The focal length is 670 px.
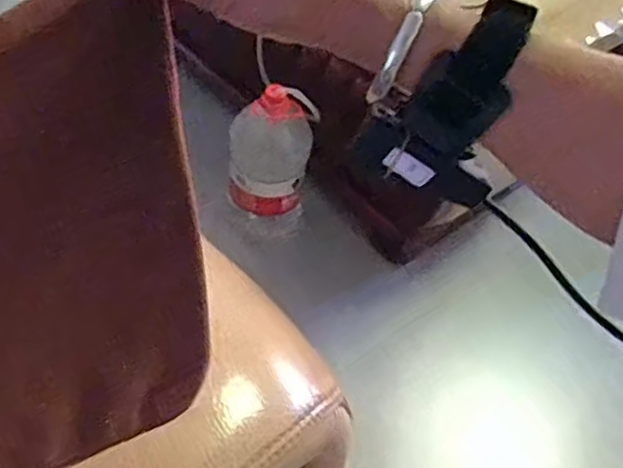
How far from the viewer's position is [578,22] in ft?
4.56

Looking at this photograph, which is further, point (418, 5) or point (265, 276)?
point (265, 276)

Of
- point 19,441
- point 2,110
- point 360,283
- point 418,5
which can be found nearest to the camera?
point 418,5

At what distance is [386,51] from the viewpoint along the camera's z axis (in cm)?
29.6

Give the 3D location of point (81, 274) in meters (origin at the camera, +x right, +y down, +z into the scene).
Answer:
(-0.140, 0.024, 0.401)

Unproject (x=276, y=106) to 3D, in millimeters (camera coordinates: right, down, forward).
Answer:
(-69, -246, 1280)

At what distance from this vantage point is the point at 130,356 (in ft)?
1.39

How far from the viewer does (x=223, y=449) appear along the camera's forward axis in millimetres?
534

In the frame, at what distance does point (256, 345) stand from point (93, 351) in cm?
29.0

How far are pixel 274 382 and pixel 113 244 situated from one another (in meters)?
0.32

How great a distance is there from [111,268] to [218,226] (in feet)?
3.55

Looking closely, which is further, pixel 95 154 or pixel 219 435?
pixel 219 435

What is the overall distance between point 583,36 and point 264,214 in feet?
2.40

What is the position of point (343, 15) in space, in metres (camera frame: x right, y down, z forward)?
(0.014, -0.095, 0.291)

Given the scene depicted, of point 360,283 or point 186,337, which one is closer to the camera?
point 186,337

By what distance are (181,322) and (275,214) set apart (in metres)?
1.01

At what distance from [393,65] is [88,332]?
24.8 cm

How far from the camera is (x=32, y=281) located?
39.4 centimetres

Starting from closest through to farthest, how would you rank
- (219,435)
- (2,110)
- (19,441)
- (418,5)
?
1. (418,5)
2. (2,110)
3. (19,441)
4. (219,435)

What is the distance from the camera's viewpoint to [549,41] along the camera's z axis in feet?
4.82

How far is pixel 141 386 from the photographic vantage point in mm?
429

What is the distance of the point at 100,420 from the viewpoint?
0.43 m

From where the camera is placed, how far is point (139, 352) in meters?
0.42
